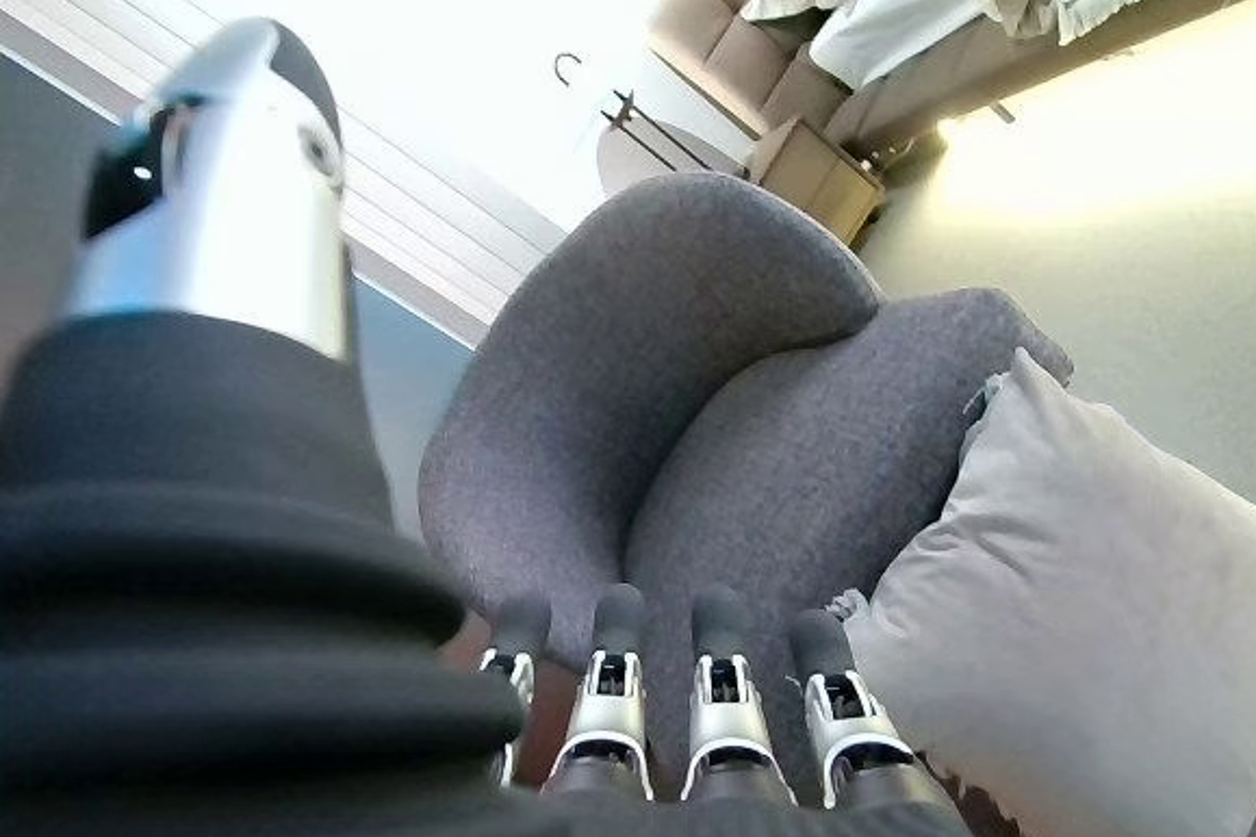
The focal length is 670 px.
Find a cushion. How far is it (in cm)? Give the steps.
Position in the image: (1118, 642)
Opposite edges: (992, 797), (1198, 471)
Size in pixels = sqrt((1198 - 992)^2 + (797 - 471)^2) = 386 px
True size: about 35.7 cm
Depth = focal length * true size / size in pixels = 670 * 35.7 / 386 = 62.0 cm
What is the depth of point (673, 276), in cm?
110.1
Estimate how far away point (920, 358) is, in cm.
76.1
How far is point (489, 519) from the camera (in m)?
1.07
